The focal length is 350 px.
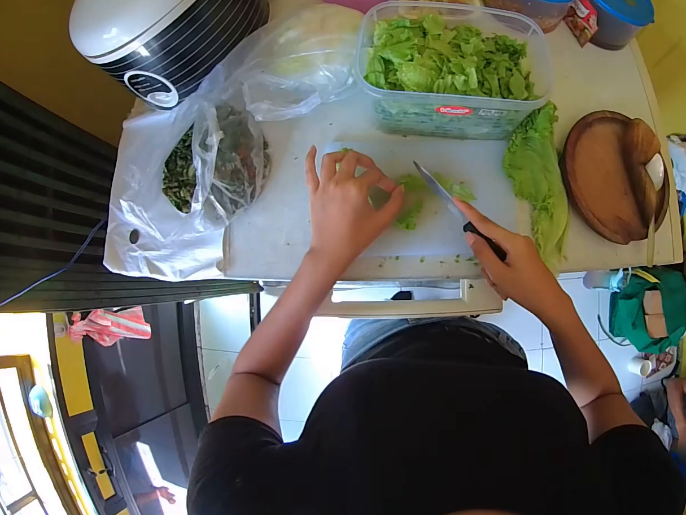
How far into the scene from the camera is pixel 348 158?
378 mm

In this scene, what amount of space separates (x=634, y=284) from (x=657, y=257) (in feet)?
3.01

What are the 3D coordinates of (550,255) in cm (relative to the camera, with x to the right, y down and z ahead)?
(26.2, 0.2, 38.8)

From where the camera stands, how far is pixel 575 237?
38.2cm

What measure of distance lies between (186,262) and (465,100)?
41.3 cm

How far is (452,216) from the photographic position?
40.3 cm

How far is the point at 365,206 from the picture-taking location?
1.180ft

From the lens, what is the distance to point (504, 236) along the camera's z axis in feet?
1.09

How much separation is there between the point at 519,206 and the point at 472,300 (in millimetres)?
139

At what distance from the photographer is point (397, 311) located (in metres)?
0.47

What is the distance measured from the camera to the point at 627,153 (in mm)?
343

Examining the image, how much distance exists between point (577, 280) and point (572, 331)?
116.3 cm

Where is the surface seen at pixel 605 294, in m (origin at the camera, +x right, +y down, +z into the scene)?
(1.102, 0.192, 1.169)

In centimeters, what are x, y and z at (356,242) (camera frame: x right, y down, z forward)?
(1.4, -1.6, 36.6)

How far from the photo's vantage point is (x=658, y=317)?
917 mm

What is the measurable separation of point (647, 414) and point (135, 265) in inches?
67.86

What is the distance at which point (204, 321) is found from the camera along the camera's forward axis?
1.47 meters

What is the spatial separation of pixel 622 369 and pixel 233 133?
1672 mm
